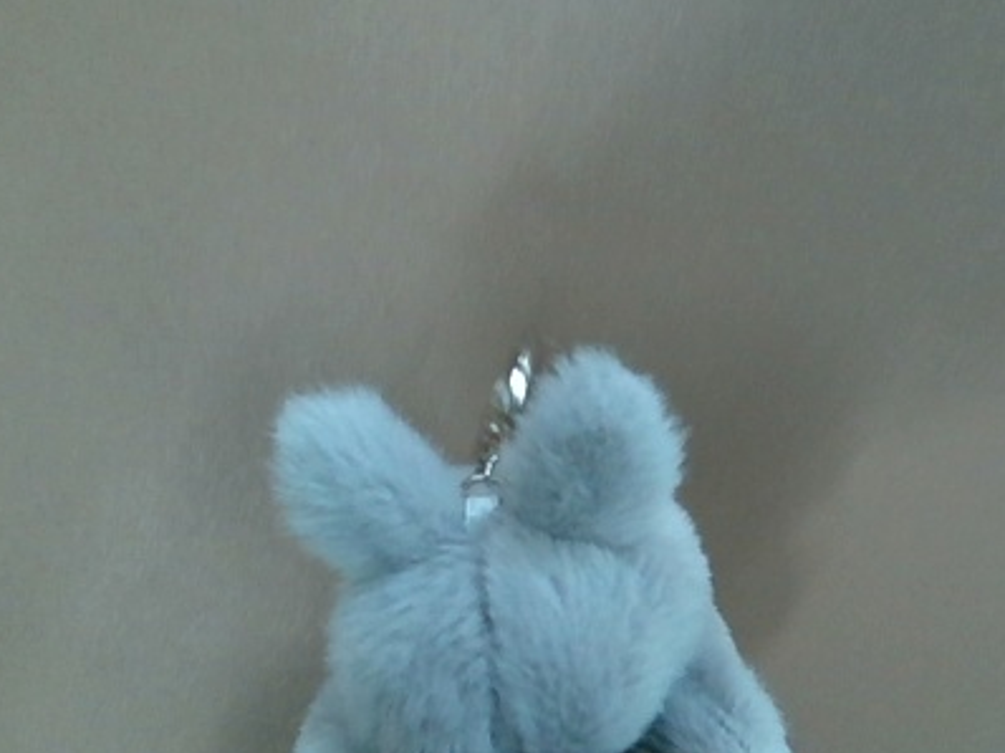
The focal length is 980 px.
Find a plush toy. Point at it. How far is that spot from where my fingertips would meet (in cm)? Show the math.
Where the fingertips would meet: pixel (512, 744), depth ≈ 16.4 cm
Plush toy: pixel (523, 587), depth ≈ 13.2 cm
Ahead = object depth - fingertip depth = 13.2 - 16.4 = -3.2 cm
Right of the fingertips ≈ 0.4 cm
Down from the fingertips ≈ -3.3 cm
Straight-line distance = sqrt(ahead^2 + right^2 + down^2) = sqrt((-3.2)^2 + 0.4^2 + (-3.3)^2) = 4.6 cm
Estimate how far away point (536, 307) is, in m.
0.20
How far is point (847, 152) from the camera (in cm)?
19.5
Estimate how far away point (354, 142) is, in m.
0.19
